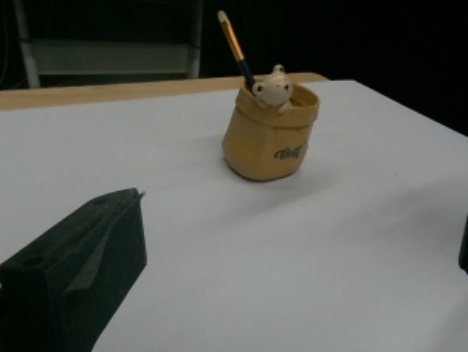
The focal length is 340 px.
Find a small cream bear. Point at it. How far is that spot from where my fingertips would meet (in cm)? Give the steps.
Where the fingertips would meet: pixel (297, 208), depth: about 11.4 cm
Small cream bear: pixel (273, 89), depth: about 26.5 cm
Forward = object depth - fingertip depth = 26.5 - 11.4 = 15.1 cm
Right of the fingertips: about -0.6 cm
Down from the fingertips: about -8.4 cm
Distance = sqrt(forward^2 + right^2 + down^2) = sqrt(15.1^2 + (-0.6)^2 + (-8.4)^2) = 17.3 cm
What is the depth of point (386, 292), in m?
0.25
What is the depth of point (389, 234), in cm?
30.1
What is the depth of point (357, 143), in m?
0.44
